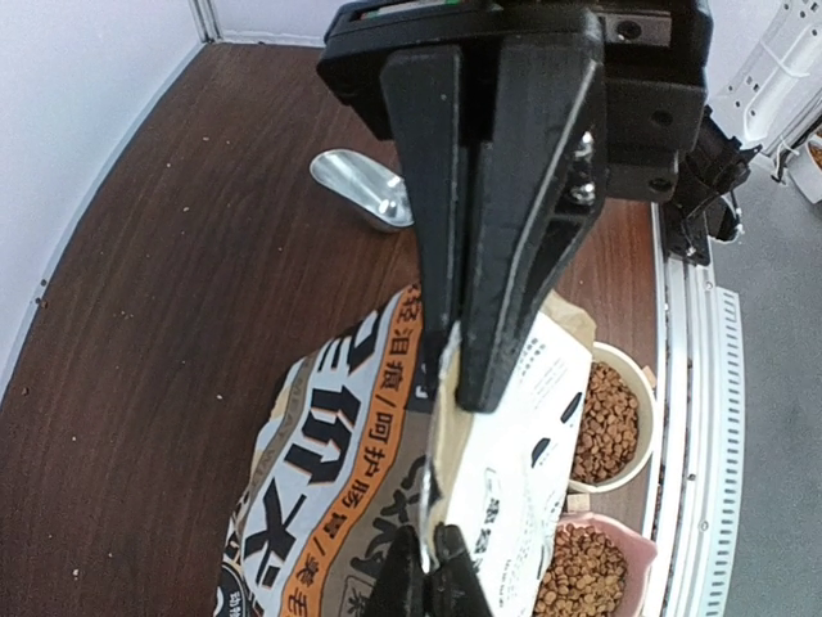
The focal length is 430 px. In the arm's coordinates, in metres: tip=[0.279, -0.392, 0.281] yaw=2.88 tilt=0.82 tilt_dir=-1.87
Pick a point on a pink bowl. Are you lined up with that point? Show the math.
Pink bowl: at (637, 549)
Spot straight below the gripper: (414, 510)
Offset right in the image ≈ 0.177 m
Offset up in the image ≈ -0.043 m
Image right, in the arm's axes = (cos(yaw), sin(yaw)) = (cos(2.88), sin(2.88)) = (-0.966, 0.259)
Image up, in the arm's axes = (-sin(yaw), cos(yaw)) = (-0.259, -0.966)
Move = offset right * image right + offset up * image up = 0.177 * (-0.966, 0.259) + (-0.043) * (-0.259, -0.966) = (-0.160, 0.087) m
New position = tip + move = (0.279, -0.392) + (-0.160, 0.087) = (0.119, -0.305) m
Length of the move = sqrt((-0.160)^2 + 0.087^2) = 0.182 m
Lined up (within 0.02 m)? 0.182 >= 0.02, so no
